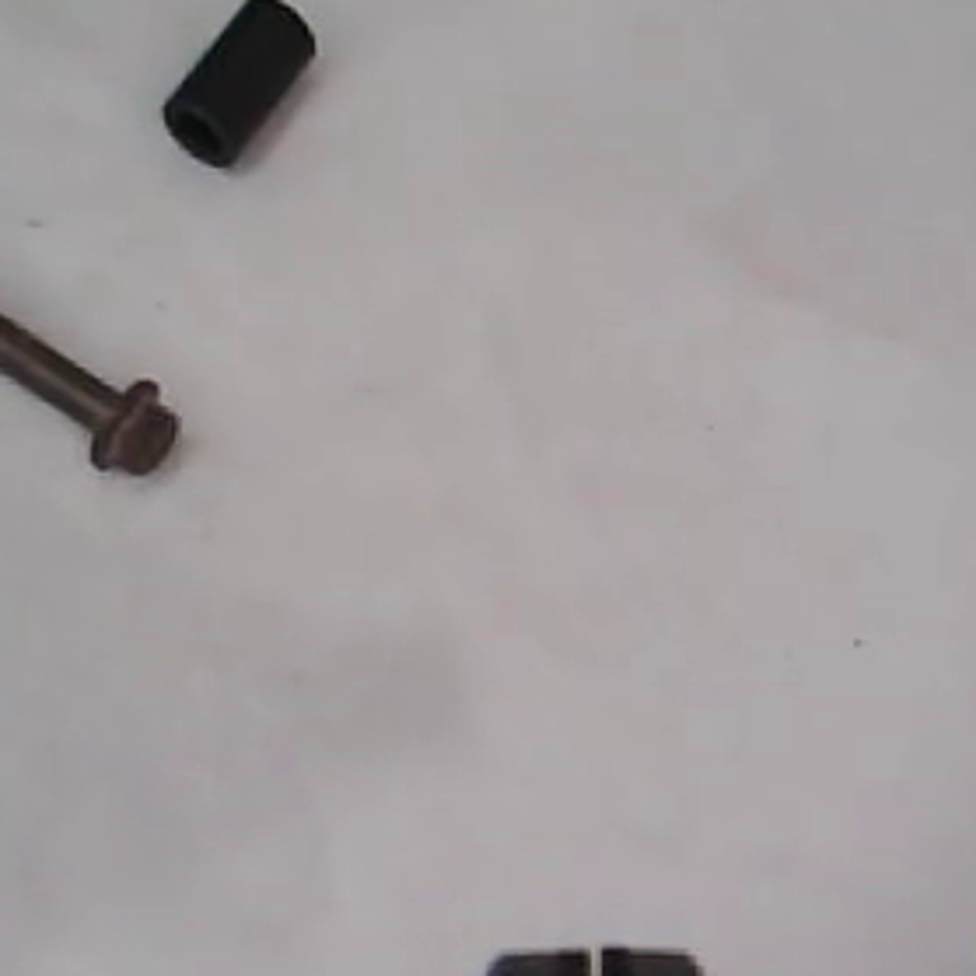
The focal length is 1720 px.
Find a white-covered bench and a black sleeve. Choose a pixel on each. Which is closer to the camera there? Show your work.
White-covered bench: pixel (960, 488), depth ≈ 40.8 cm
Black sleeve: pixel (239, 82), depth ≈ 37.0 cm
Compare the depths: 37.0 < 40.8
Closer to the camera: black sleeve
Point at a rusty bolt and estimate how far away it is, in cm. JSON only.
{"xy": [5, 348], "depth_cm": 34.5}
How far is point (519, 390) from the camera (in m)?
0.386
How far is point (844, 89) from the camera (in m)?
0.433
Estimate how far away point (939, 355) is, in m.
0.418
